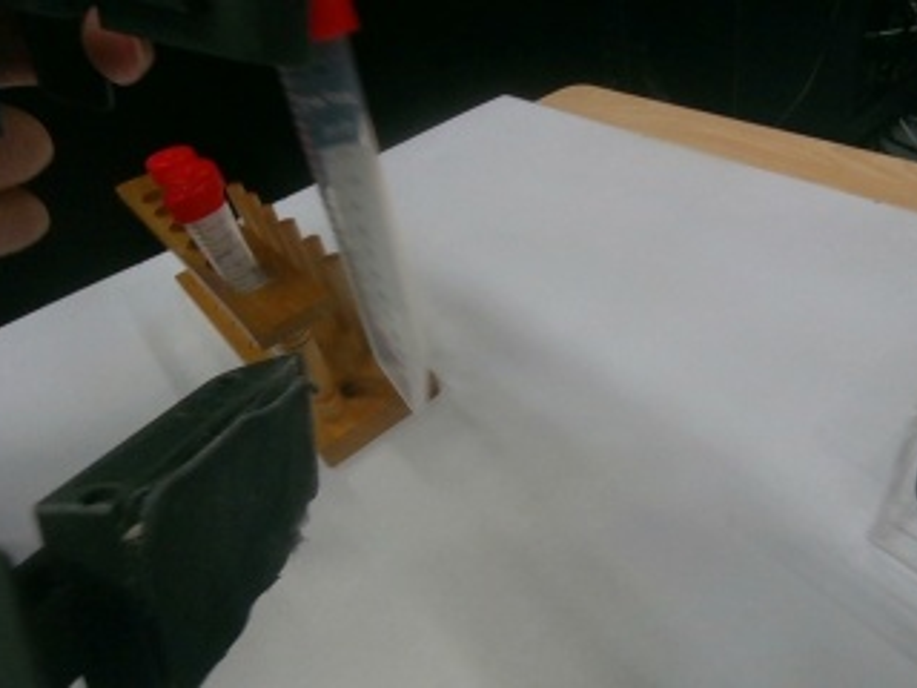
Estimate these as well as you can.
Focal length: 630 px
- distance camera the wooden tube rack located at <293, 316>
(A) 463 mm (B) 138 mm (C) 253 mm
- C
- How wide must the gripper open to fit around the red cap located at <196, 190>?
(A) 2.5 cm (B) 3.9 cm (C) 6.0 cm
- A
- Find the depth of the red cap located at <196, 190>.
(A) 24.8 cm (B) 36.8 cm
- A
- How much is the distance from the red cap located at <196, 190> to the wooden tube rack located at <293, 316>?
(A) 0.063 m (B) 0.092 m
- A
